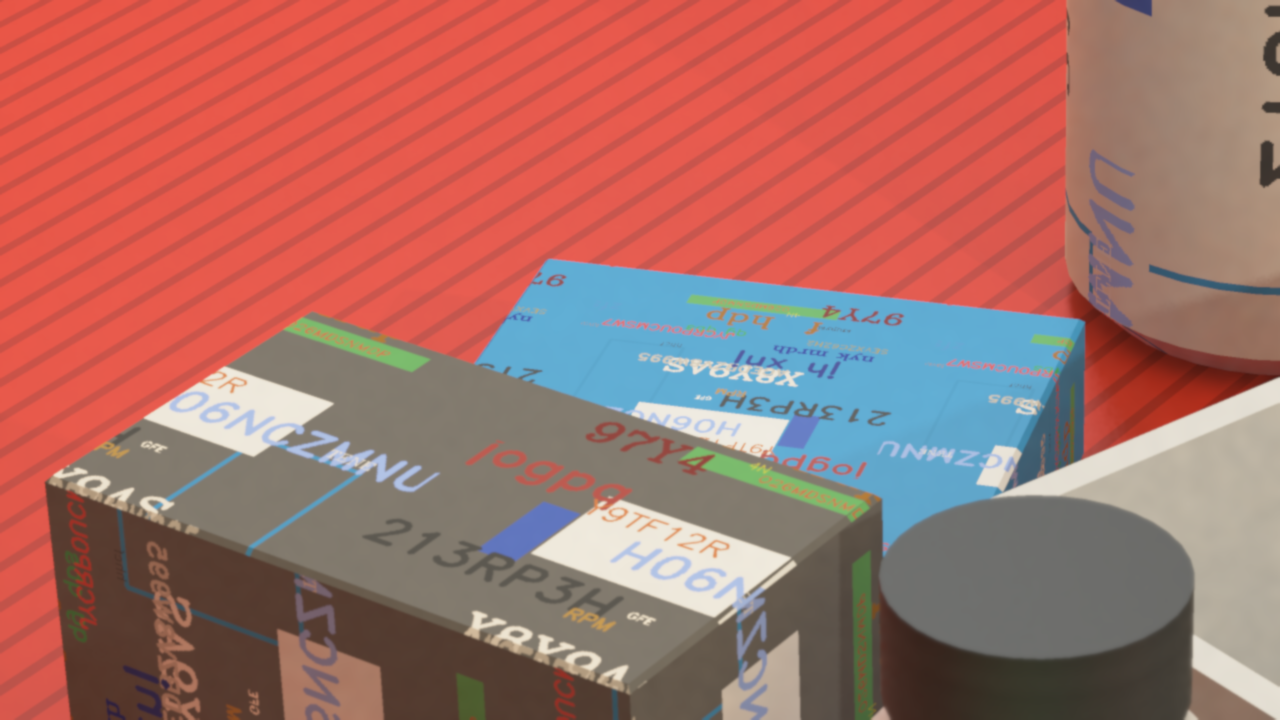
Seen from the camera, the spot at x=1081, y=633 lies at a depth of 17.9 inches.
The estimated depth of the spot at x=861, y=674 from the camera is 25.3 inches.
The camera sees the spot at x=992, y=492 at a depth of 27.9 inches.
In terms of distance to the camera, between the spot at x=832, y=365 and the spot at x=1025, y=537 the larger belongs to the spot at x=832, y=365.
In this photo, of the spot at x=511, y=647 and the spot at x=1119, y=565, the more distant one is the spot at x=511, y=647.
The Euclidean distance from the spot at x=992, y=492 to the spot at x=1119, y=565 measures 9.6 inches.
